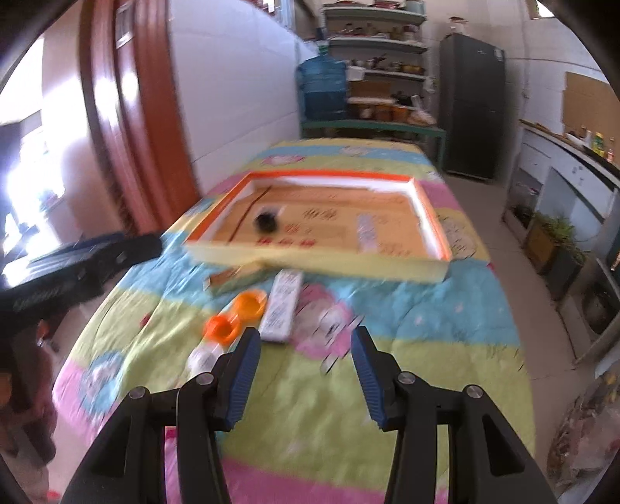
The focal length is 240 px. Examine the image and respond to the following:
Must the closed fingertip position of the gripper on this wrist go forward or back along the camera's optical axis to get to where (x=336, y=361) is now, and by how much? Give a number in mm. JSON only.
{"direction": "forward", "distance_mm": 48}

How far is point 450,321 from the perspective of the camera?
0.630ft

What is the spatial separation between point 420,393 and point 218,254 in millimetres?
243

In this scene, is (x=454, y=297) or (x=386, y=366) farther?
(x=454, y=297)

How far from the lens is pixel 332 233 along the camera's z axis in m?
0.30

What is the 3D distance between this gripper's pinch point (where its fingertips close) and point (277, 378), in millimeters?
67

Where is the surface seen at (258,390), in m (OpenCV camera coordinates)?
(-0.037, 0.091, 0.163)

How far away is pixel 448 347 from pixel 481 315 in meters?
0.06

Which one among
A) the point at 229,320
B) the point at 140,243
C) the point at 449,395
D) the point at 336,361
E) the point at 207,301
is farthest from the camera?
the point at 207,301

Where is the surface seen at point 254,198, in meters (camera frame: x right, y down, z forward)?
(-0.091, -0.124, 0.386)

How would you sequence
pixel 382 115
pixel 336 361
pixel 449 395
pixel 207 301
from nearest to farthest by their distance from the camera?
pixel 449 395
pixel 336 361
pixel 207 301
pixel 382 115

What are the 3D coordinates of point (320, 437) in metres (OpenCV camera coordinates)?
(0.009, 0.114, 0.134)

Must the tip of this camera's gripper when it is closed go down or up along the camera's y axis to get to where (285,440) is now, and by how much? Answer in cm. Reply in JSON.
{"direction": "down", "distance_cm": 8.0}

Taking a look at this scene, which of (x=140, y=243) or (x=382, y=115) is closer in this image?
(x=140, y=243)

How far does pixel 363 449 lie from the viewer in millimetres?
124

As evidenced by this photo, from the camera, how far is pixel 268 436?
0.444 feet

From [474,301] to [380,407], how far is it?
204 mm

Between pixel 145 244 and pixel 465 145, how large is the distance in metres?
2.49

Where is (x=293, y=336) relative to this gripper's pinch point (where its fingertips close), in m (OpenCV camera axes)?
(-0.013, 0.019, 0.068)

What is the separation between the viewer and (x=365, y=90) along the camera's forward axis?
103.8 cm

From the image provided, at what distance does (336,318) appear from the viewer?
206 mm

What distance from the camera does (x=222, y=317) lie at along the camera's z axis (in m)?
0.21

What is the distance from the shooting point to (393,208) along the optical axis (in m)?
0.34

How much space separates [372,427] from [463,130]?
2.43m

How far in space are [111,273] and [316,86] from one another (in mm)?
1367

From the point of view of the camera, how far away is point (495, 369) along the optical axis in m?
0.15
